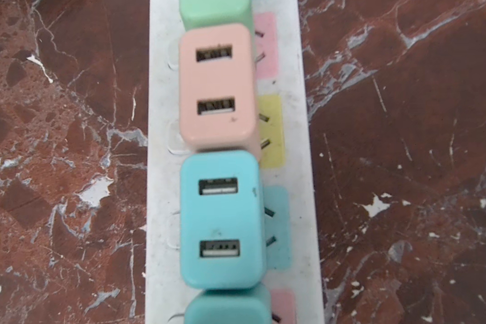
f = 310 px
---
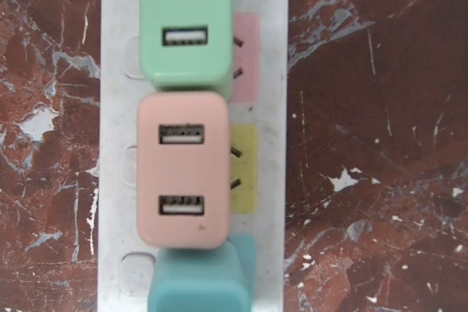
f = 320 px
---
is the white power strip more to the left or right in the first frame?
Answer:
Left
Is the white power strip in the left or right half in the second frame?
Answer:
Left
